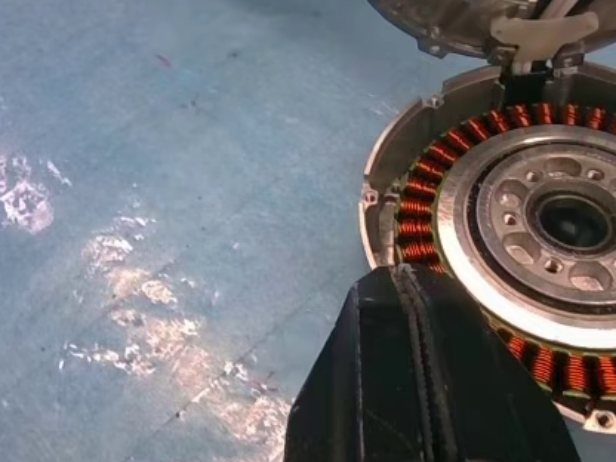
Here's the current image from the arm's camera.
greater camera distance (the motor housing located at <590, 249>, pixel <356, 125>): pixel <356, 125>
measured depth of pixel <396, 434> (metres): 0.062
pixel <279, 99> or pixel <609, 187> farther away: pixel <279, 99>
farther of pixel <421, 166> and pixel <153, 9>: pixel <153, 9>
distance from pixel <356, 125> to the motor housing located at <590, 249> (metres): 0.090
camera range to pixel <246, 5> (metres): 0.235
